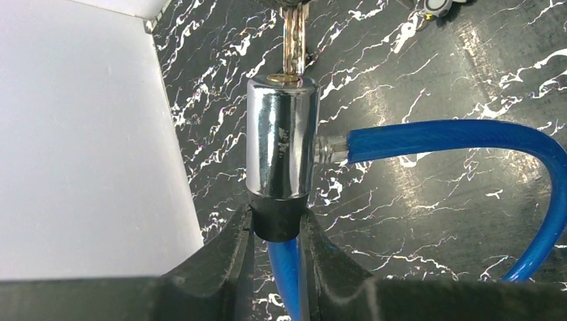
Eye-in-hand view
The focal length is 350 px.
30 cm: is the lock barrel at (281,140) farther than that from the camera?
No
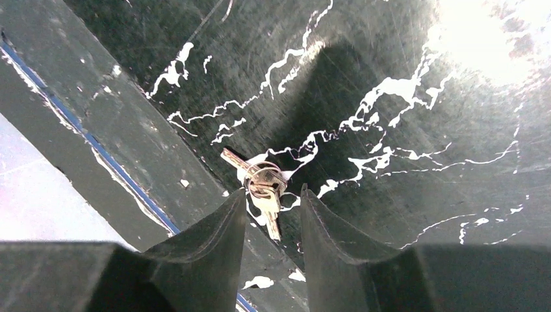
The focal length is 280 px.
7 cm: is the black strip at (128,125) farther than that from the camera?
Yes
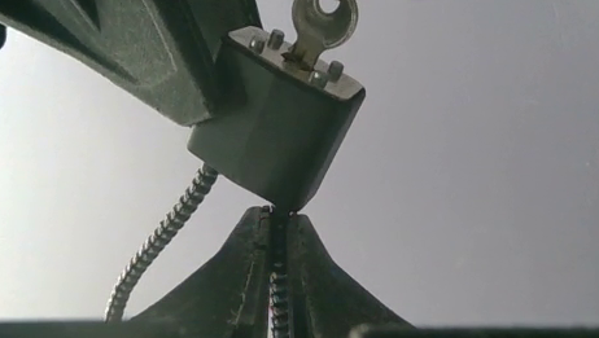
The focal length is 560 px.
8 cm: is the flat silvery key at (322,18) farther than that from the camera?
Yes
